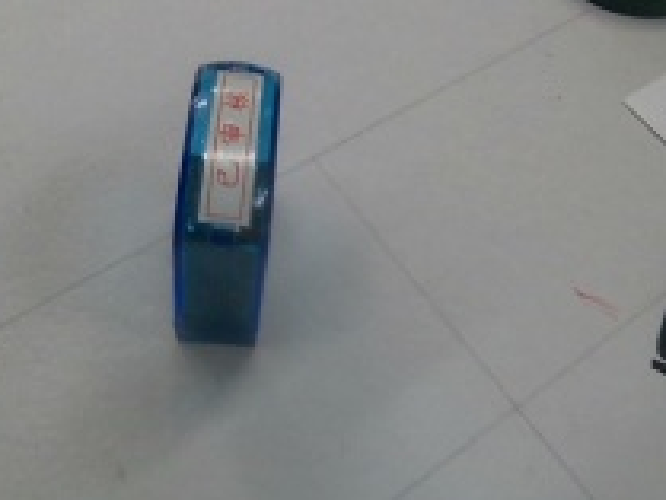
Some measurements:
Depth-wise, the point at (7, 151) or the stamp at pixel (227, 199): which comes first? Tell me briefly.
The stamp at pixel (227, 199) is nearer the lens.
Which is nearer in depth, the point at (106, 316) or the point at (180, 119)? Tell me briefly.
Closer: the point at (106, 316)
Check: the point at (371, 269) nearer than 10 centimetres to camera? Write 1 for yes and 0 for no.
0
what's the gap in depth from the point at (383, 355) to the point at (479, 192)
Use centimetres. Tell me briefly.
Estimated 2.9 centimetres.
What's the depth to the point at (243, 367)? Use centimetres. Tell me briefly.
Its depth is about 17.7 centimetres.
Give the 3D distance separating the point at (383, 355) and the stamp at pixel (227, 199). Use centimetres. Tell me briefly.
~7.1 centimetres
